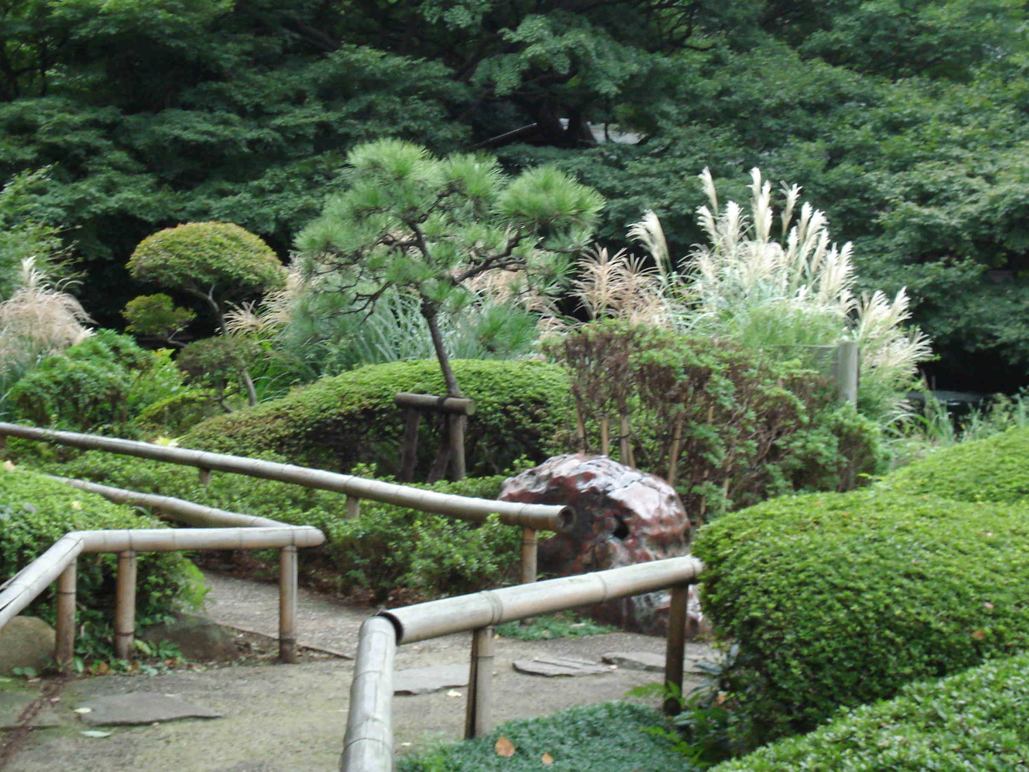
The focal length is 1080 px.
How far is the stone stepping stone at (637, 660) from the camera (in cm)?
398.0
